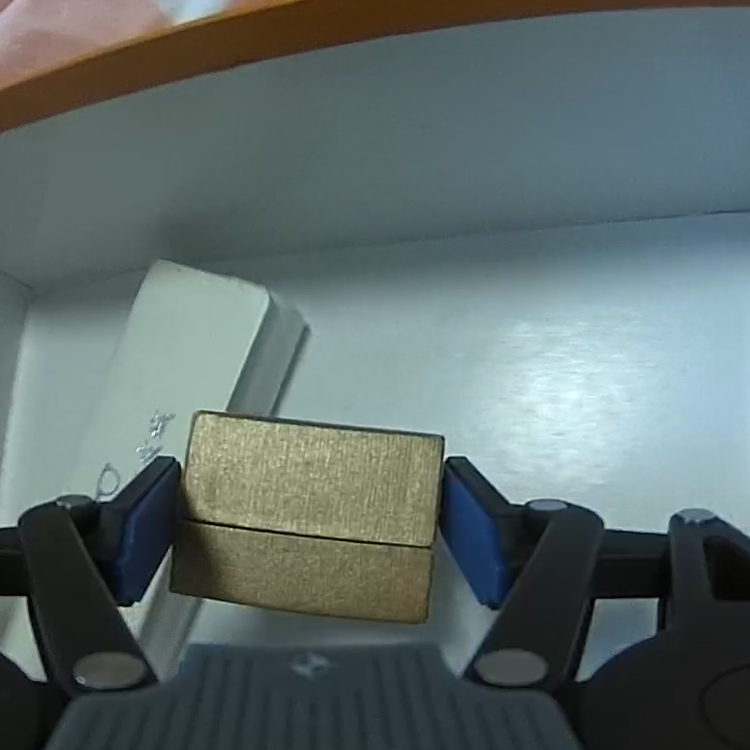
> Set the gripper width for the gold box at x=296, y=516: how wide is it? In inches, please. Round it.
2 inches
